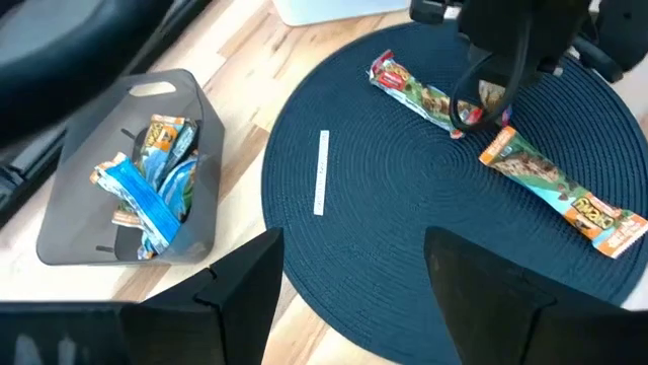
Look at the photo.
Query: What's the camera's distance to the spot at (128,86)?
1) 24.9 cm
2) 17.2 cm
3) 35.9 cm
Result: 3
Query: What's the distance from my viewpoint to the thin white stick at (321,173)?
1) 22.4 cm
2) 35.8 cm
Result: 2
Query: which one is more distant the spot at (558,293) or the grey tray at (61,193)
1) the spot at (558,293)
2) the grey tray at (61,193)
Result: 2
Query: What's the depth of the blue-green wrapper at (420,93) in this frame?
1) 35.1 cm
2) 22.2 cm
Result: 1
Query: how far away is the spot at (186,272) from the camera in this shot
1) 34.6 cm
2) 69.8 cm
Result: 1
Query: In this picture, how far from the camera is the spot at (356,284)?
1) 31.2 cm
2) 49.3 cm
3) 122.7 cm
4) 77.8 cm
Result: 1
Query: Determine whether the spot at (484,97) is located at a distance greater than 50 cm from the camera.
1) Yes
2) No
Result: 2
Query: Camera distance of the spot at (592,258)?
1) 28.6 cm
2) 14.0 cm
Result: 1
